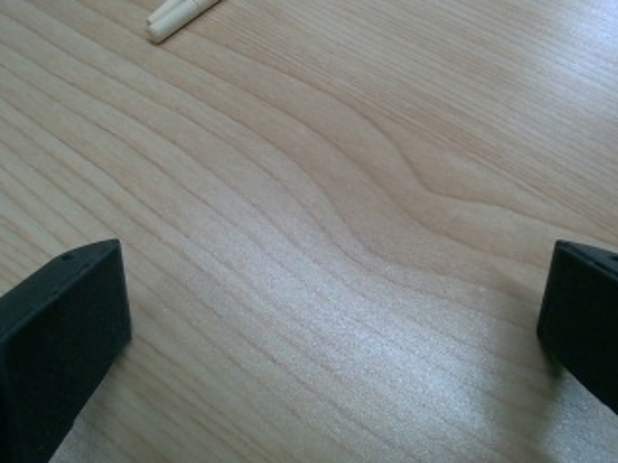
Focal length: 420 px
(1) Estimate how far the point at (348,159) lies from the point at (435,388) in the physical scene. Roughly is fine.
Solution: 6 cm
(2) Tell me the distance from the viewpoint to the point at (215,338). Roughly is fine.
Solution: 9 cm
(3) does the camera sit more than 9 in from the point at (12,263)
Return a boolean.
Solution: false
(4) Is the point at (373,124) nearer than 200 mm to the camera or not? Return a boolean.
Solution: true
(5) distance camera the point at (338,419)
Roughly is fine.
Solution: 9 cm
